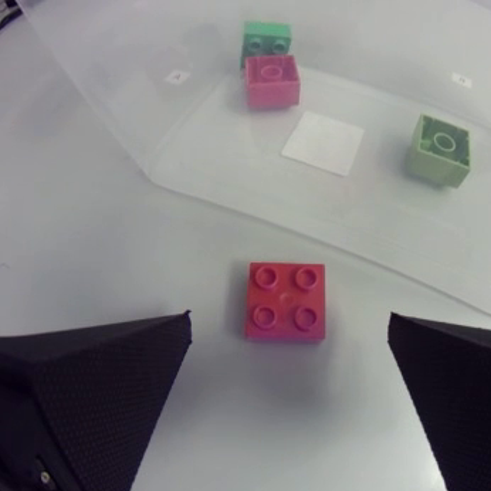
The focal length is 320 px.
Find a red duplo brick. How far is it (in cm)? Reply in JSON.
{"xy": [285, 285], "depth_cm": 13.1}
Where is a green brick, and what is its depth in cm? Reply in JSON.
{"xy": [440, 146], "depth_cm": 16.1}
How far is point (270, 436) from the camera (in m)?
0.122
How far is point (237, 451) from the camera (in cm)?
11.8
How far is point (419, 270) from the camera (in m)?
0.155
